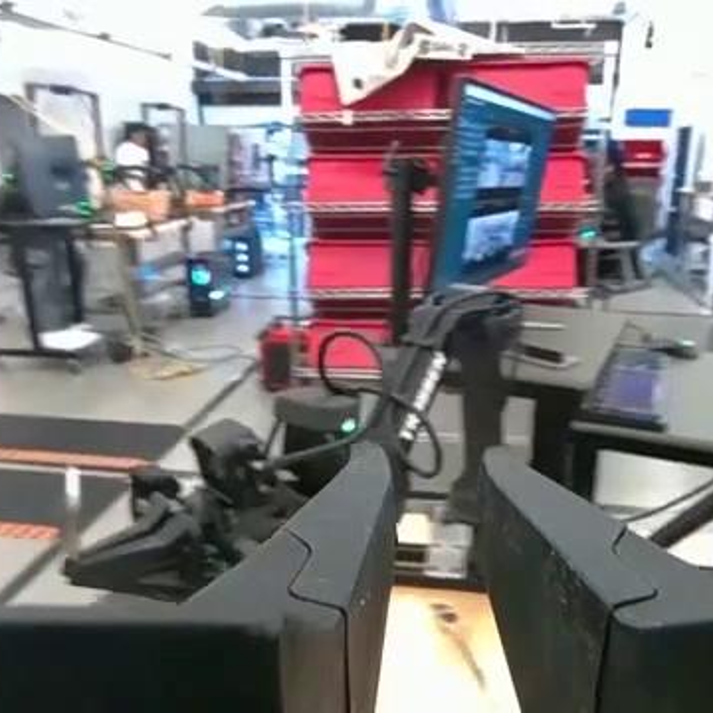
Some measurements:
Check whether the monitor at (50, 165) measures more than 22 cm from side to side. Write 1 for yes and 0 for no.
1
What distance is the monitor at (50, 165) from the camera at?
148 in.
